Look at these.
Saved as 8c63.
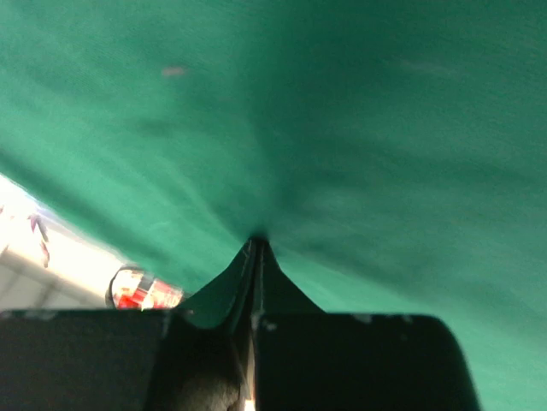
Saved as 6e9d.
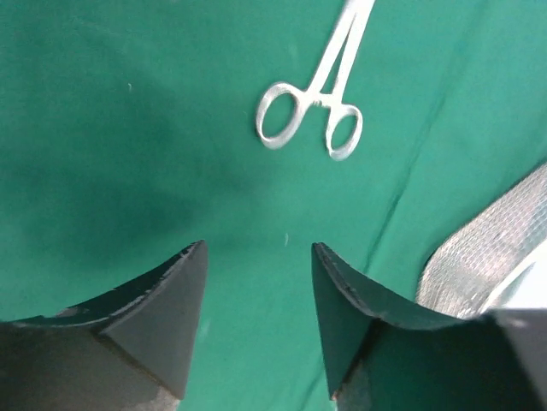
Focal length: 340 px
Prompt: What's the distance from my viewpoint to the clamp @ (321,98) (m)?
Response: 0.170 m.

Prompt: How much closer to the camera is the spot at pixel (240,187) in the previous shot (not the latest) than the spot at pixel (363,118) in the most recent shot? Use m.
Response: 0.076 m.

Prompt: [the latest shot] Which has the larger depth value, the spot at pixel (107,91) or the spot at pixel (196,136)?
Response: The spot at pixel (196,136).

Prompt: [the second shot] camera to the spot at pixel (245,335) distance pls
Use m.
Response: 0.234 m.

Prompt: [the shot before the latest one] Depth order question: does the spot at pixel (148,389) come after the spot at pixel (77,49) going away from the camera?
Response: No.

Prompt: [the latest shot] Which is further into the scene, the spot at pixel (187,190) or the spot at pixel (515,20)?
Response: The spot at pixel (515,20).

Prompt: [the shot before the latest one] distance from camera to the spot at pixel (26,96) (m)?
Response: 0.124 m.

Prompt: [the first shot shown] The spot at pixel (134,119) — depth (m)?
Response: 0.107 m.

